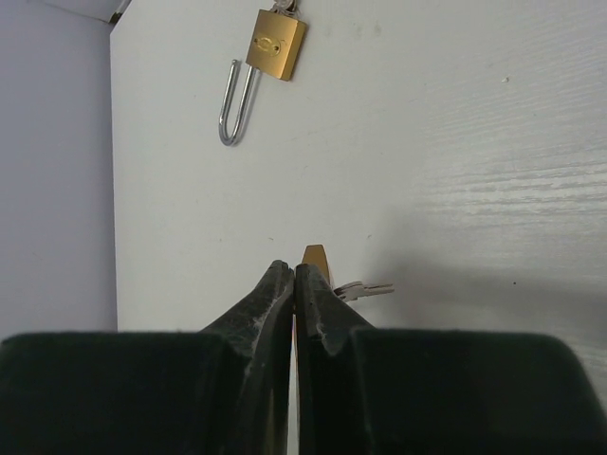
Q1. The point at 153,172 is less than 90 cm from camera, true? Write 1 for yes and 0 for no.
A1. 1

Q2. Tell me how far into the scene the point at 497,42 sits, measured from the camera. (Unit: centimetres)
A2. 18.3

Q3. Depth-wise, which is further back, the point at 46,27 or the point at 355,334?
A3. point at 46,27

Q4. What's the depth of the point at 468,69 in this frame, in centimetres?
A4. 19.4

